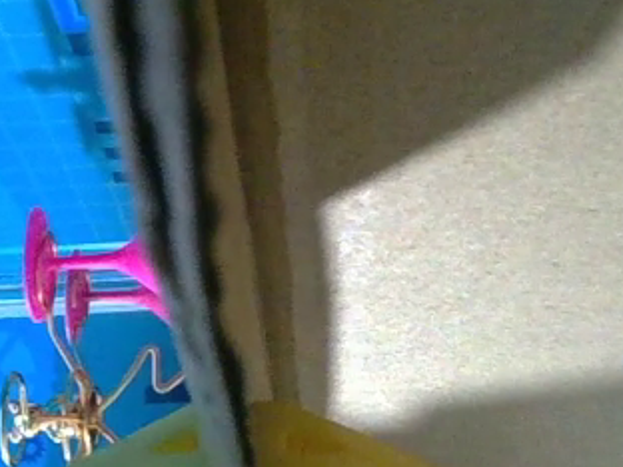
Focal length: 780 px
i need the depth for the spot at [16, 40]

It's about 53.0 centimeters away.

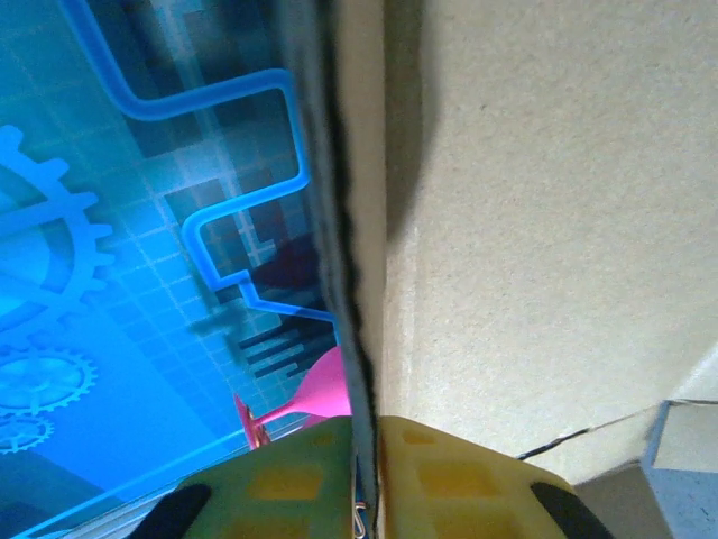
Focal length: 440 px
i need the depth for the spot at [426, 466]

It's about 7.1 centimeters away.

